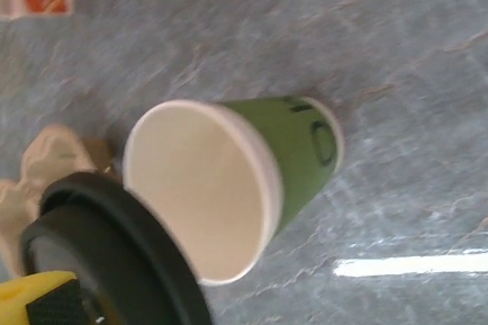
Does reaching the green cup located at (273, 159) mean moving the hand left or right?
left
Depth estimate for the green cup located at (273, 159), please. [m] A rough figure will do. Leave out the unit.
0.20
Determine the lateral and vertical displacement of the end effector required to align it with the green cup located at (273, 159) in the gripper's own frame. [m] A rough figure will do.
left by 0.01 / down by 0.03
